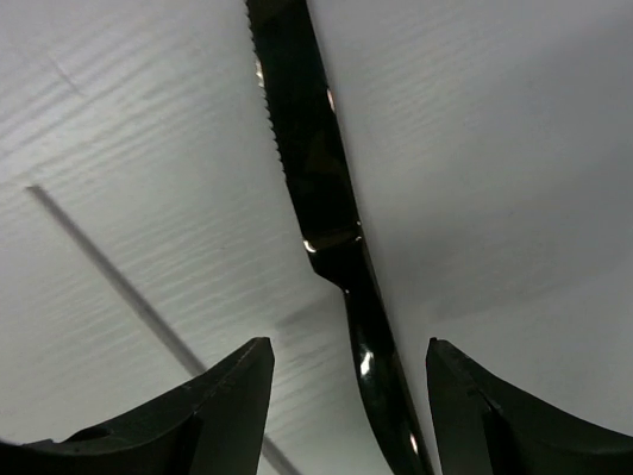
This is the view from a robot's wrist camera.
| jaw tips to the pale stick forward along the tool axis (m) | 0.018 |
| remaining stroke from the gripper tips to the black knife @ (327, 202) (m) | 0.031 |
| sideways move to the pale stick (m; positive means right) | -0.076 |
